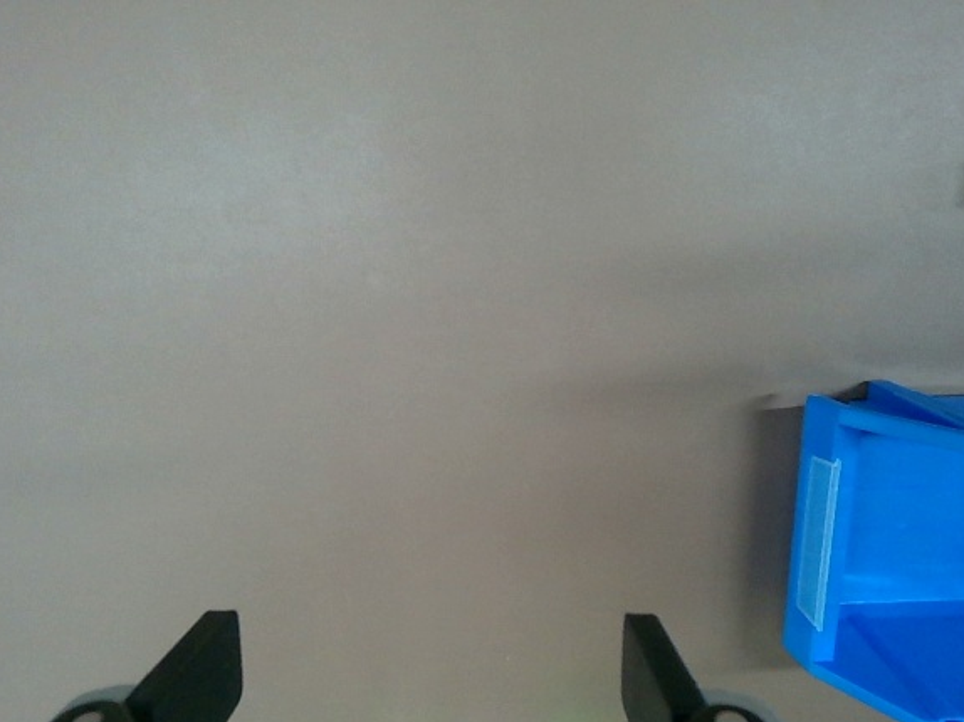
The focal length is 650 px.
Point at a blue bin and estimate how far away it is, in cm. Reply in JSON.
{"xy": [895, 608], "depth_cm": 63.5}
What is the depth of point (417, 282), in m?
0.573
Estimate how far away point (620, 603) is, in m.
0.645
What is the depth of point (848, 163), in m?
0.538
